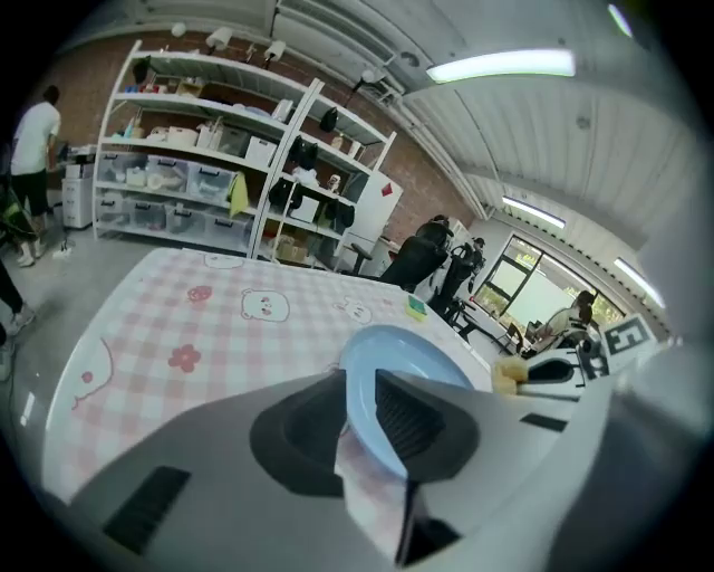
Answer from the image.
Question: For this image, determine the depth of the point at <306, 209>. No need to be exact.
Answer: around 66 inches

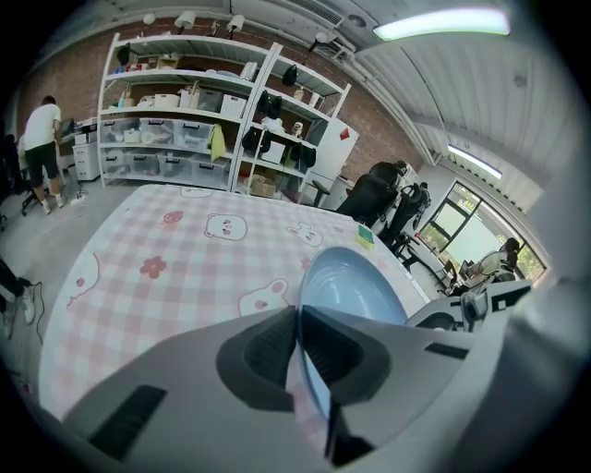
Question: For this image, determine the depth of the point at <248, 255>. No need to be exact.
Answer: around 9 inches

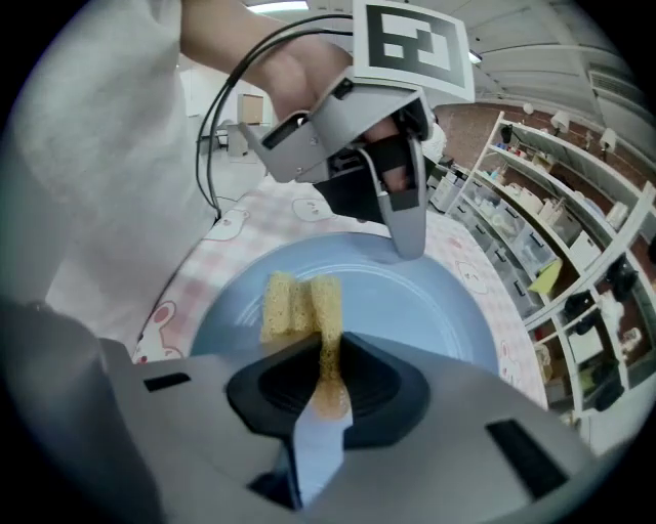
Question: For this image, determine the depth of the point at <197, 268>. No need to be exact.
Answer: around 6 inches

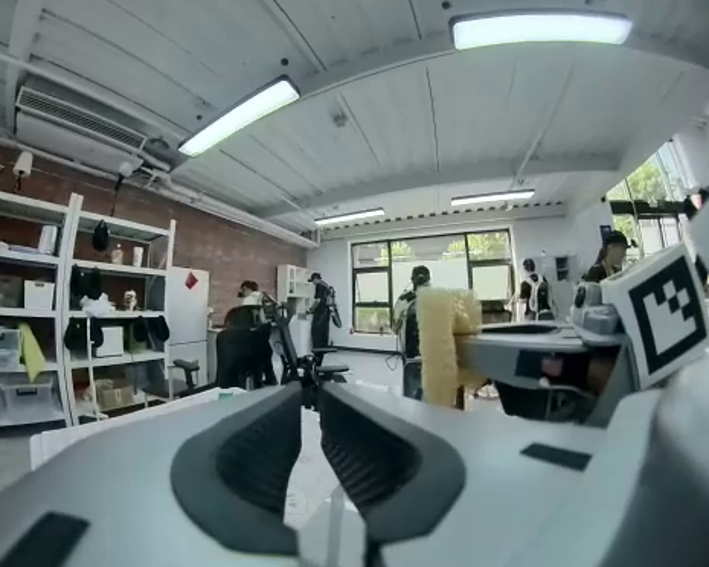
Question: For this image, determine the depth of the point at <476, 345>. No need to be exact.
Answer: around 7 inches

